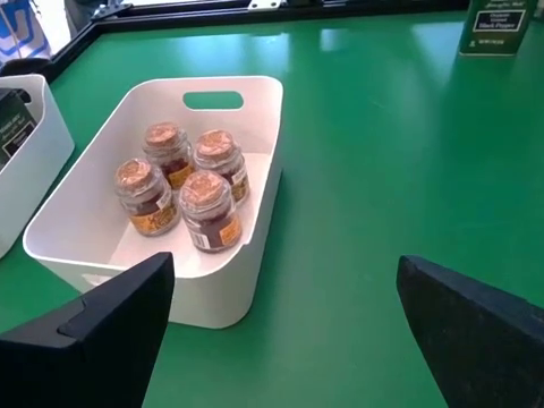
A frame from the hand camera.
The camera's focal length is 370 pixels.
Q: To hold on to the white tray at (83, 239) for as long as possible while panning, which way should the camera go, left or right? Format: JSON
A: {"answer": "left"}
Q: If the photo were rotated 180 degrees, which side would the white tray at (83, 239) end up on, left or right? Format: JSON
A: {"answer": "right"}
